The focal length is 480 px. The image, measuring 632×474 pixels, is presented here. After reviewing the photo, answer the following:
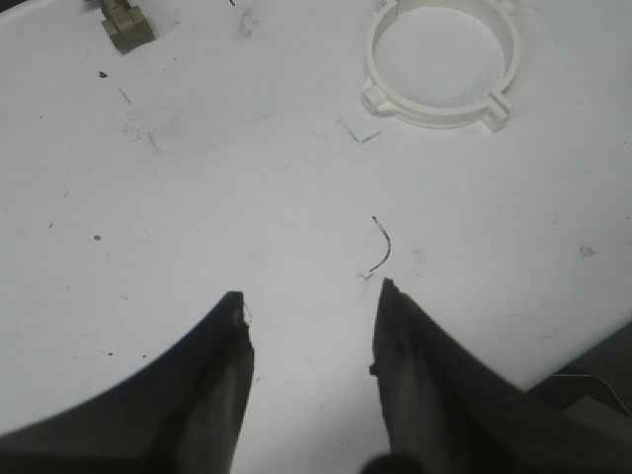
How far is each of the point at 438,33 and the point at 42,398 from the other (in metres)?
0.404

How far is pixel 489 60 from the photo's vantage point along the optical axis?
0.399m

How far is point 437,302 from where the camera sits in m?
0.334

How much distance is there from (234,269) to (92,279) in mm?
102

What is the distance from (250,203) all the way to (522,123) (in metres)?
0.220

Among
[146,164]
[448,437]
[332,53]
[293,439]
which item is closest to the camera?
[448,437]

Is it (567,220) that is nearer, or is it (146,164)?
(567,220)

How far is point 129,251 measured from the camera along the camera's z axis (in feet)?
1.165

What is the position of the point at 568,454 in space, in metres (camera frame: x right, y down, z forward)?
(0.031, 0.030, 0.061)

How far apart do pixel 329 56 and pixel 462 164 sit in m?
0.143

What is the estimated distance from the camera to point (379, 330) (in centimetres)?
12.4

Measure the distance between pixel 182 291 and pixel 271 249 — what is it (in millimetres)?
69

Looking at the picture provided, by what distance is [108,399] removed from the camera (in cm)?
7.3

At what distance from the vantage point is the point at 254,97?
0.397 m

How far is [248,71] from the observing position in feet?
1.329

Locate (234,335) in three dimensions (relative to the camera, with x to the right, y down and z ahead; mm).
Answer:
(-17, 25, 102)

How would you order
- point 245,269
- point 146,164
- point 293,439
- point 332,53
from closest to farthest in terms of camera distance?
point 293,439 → point 245,269 → point 146,164 → point 332,53

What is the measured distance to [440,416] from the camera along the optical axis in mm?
80

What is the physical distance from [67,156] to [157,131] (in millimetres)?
72

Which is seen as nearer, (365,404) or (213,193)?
(365,404)

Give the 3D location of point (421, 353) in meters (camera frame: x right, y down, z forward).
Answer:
(0.020, 0.026, 0.091)

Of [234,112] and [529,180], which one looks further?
[234,112]

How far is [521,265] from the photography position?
34.1 cm
